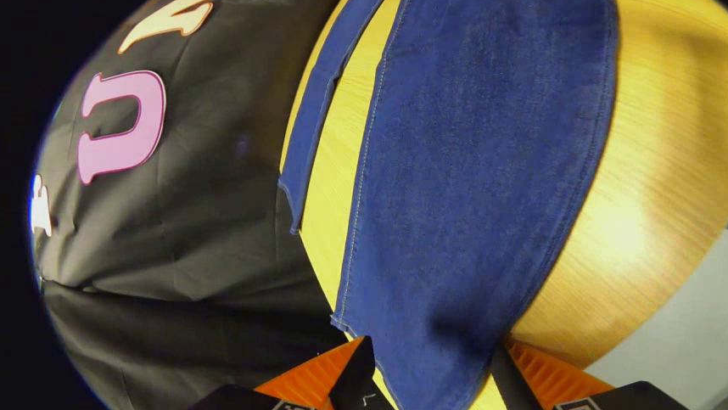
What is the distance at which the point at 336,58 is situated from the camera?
0.414 metres

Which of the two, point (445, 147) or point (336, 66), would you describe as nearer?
point (445, 147)

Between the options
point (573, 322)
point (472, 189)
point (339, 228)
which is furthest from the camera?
point (339, 228)

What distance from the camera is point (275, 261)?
932mm

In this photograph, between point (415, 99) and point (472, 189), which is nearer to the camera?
point (472, 189)

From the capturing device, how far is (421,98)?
0.187 metres

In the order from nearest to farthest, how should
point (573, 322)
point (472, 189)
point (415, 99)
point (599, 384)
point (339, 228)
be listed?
point (599, 384), point (573, 322), point (472, 189), point (415, 99), point (339, 228)

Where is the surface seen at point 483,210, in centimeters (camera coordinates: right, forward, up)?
(6.3, 13.3, -0.3)

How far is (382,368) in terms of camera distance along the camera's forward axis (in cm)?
23.0

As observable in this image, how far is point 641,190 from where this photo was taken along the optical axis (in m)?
0.062

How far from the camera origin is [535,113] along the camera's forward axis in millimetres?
104

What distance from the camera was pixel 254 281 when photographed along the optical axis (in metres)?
0.907

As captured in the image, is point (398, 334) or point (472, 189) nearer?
point (472, 189)

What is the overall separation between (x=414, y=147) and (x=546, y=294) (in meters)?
0.142

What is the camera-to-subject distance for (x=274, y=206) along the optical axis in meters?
0.879

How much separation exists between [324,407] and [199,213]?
2.811 ft

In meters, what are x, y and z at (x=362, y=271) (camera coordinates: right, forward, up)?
(-0.003, 0.265, -0.075)

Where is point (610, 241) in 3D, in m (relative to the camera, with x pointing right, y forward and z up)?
(0.097, 0.074, -0.014)

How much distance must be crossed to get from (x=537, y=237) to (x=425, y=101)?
0.134 m

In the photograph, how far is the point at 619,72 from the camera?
0.212ft

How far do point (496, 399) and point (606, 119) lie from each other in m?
0.189

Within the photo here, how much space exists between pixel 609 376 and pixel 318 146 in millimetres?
492

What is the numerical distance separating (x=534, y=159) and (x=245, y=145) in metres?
0.815
